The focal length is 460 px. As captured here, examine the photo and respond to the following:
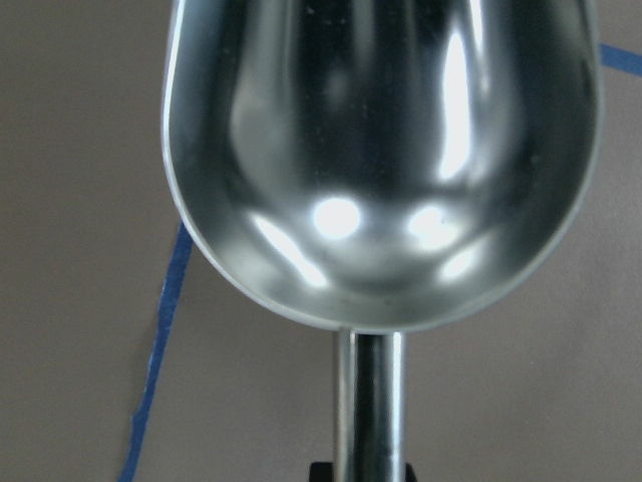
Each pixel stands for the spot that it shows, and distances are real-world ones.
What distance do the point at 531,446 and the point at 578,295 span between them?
8.9 cm

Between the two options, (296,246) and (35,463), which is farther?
(35,463)

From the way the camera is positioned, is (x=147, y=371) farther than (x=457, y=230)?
Yes

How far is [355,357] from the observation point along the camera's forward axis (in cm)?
11.7

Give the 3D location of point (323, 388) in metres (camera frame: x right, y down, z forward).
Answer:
(0.001, 0.083, 0.259)

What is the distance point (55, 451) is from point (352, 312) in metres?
0.239

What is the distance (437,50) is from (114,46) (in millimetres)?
182

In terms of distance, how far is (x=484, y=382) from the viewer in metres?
0.257

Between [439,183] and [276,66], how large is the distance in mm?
59

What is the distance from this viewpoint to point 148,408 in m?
0.263

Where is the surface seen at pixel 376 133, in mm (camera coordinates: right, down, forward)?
(16, -31, 136)

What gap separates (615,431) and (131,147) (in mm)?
309

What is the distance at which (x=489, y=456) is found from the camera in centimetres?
26.1

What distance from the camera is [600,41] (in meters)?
0.237

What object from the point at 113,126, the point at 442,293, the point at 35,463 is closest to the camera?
the point at 442,293

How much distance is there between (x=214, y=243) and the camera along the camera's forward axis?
0.131 metres

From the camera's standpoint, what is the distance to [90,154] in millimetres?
248

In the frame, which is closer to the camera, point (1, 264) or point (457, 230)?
point (457, 230)

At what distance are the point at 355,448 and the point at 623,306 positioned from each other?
0.207 m

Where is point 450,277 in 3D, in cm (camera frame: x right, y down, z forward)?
(3.6, 1.1, 13.2)

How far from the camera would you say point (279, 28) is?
137 mm

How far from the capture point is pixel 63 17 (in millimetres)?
240

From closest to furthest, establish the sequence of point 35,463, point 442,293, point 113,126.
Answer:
1. point 442,293
2. point 113,126
3. point 35,463
